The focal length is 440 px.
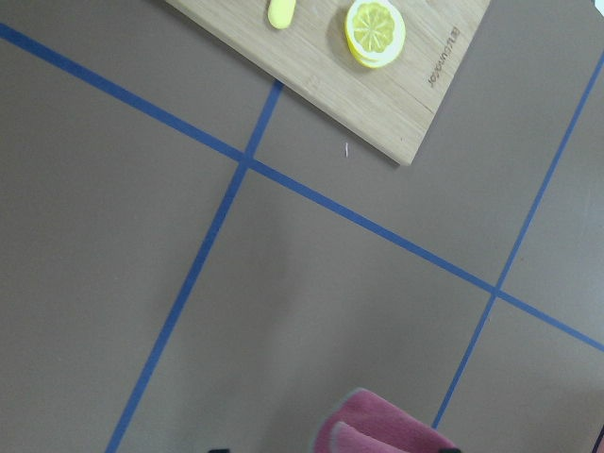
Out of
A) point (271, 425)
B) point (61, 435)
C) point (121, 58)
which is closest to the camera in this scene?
point (121, 58)

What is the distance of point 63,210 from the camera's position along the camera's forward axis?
0.37 m

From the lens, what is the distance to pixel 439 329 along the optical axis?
57.0cm

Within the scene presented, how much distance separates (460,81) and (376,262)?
234mm

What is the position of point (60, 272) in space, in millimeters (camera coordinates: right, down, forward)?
(-207, 37, 375)

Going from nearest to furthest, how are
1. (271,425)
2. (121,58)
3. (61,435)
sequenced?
(121,58) → (61,435) → (271,425)

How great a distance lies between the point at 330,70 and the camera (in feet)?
1.41

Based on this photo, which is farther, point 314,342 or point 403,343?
point 403,343

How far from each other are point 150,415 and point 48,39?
347mm

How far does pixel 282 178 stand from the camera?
17.47 inches

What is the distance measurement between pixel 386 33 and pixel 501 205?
283mm

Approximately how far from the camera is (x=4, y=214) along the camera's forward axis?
35.1 centimetres

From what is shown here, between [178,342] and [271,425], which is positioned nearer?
[178,342]

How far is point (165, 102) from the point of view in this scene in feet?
1.27

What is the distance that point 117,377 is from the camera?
41.1 cm

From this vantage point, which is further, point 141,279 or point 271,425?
point 271,425

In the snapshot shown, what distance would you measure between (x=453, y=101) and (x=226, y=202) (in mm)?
294

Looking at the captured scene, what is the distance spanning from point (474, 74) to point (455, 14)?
76mm

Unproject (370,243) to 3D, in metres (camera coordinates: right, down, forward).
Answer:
(0.078, 0.016, 0.501)

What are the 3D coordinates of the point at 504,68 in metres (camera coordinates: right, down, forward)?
(0.248, -0.197, 0.538)

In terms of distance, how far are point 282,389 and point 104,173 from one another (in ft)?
0.96

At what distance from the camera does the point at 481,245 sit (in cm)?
57.5

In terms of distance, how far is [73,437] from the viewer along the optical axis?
403 millimetres
